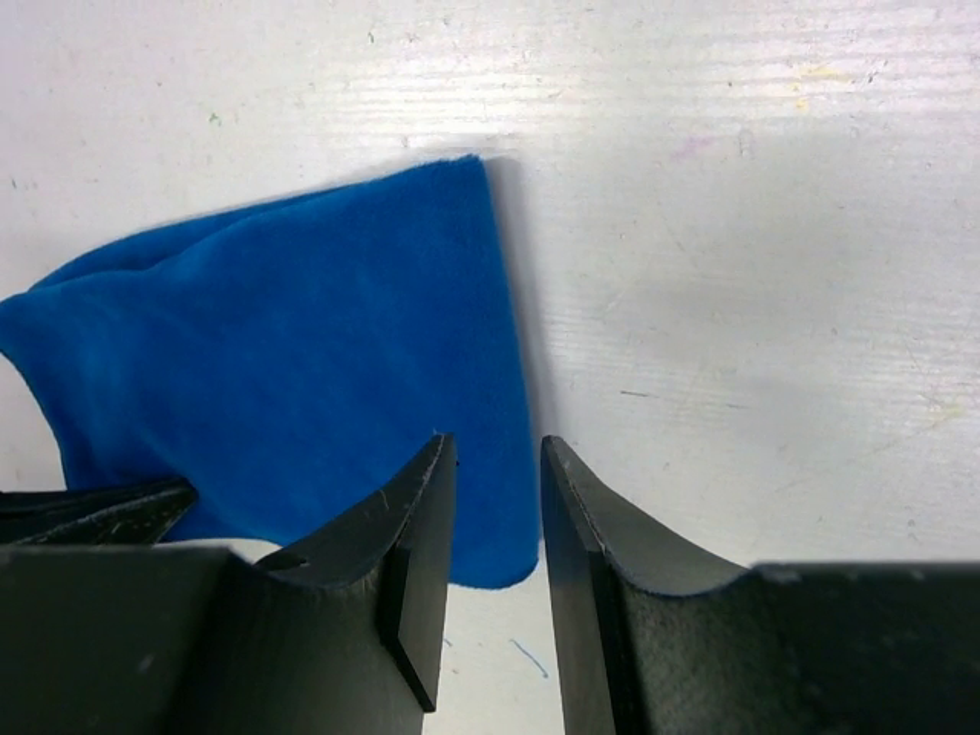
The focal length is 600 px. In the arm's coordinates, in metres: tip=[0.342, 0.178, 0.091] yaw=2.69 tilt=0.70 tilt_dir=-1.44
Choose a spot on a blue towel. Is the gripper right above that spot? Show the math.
Blue towel: pixel (267, 352)
Going straight down, the gripper lands at: (592, 366)
Offset right in the picture ≈ -0.146 m
Offset up in the picture ≈ -0.010 m, ignoring height (the point only appears above the landing spot because of the viewpoint)
Picture right, in the arm's axes = (cos(yaw), sin(yaw)) = (cos(2.69), sin(2.69)) = (-0.900, 0.436)
Picture up, in the arm's axes = (-sin(yaw), cos(yaw)) = (-0.436, -0.900)
Move = offset right · picture right + offset up · picture up = -0.146 · (-0.900, 0.436) + (-0.010) · (-0.436, -0.900) = (0.136, -0.055) m
New position = tip + move = (0.342, 0.178) + (0.136, -0.055) = (0.478, 0.123) m
Length of the move = √(0.136² + (-0.055)²) = 0.147 m
Lined up (within 0.02 m)? 0.147 ≥ 0.02, so no
